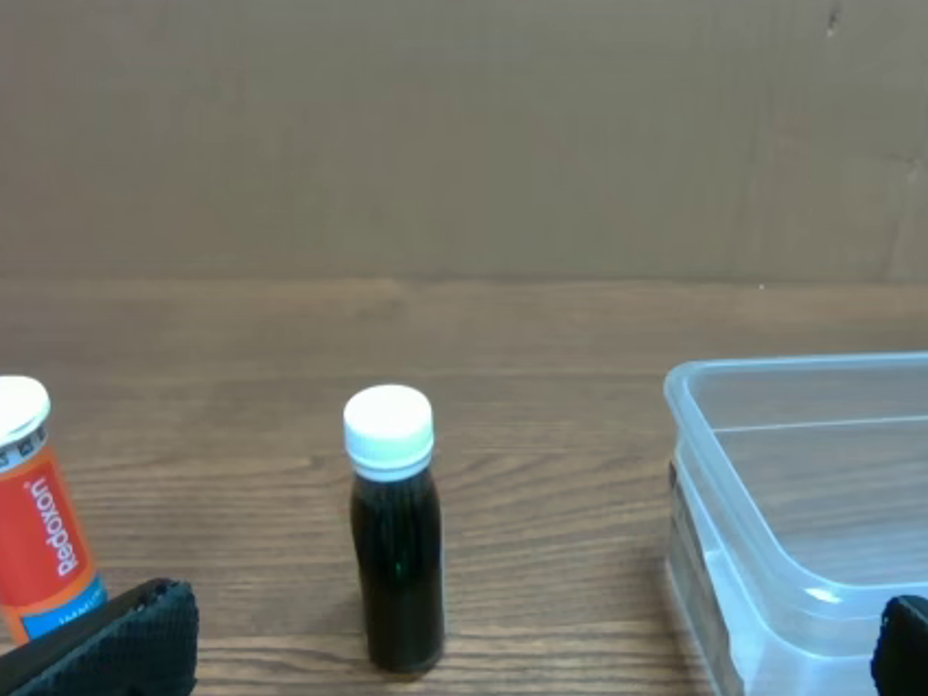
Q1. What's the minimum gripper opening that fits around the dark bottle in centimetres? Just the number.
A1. 3.0

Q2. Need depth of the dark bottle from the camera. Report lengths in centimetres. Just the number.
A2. 23.5

